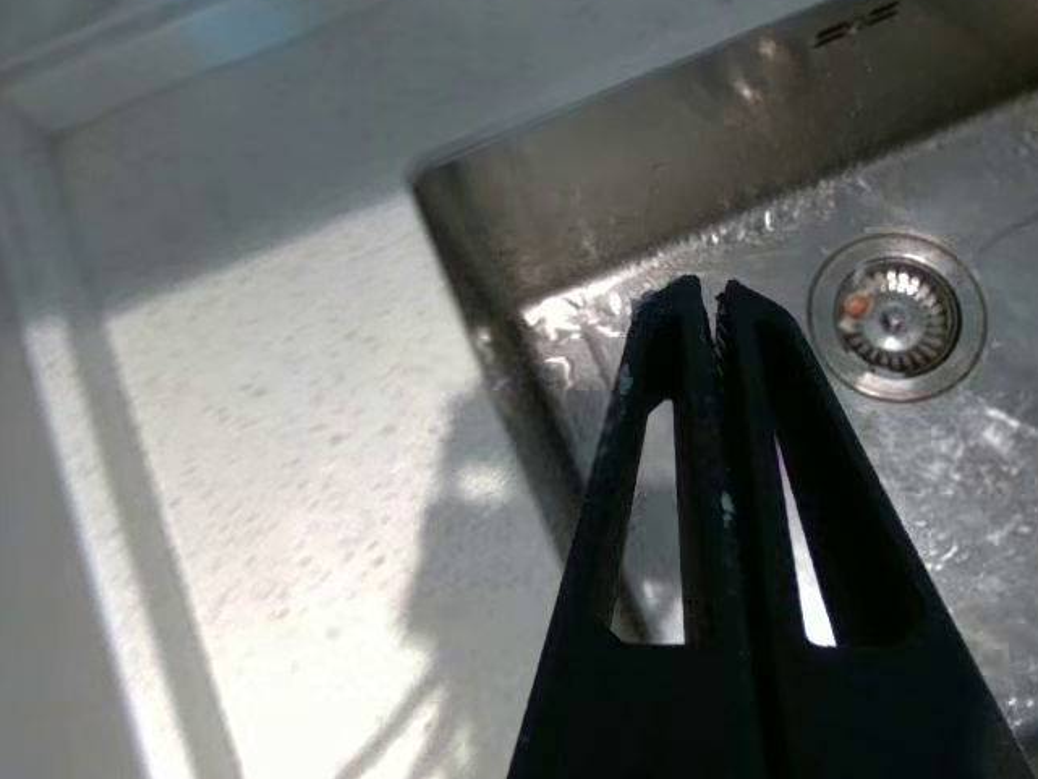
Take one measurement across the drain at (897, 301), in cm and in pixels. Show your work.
Physical size ~ 11.1 cm
Edges: (897, 235), (897, 399)
Size in the image = 399 - 235 = 164 px
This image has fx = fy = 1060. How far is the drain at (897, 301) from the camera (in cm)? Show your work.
Depth = focal length * physical size / size in the image = 1060 * 11.1 / 164 = 71.7 cm
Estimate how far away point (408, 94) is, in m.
0.52
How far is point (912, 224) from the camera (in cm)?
70.2
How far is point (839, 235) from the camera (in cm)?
70.3
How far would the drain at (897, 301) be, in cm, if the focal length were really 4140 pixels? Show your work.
Depth = focal length * physical size / size in the image = 4140 * 11.1 / 164 = 280.2 cm
